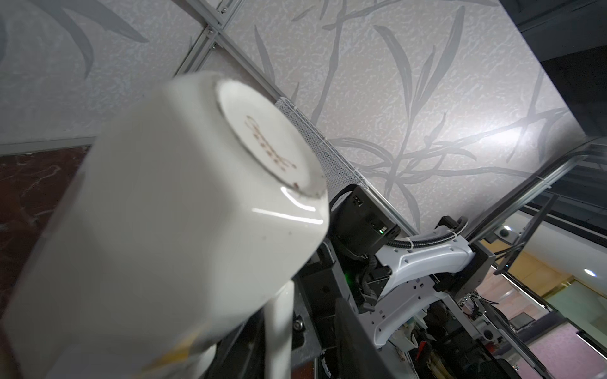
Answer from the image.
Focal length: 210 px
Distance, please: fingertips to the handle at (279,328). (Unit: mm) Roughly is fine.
19 mm.
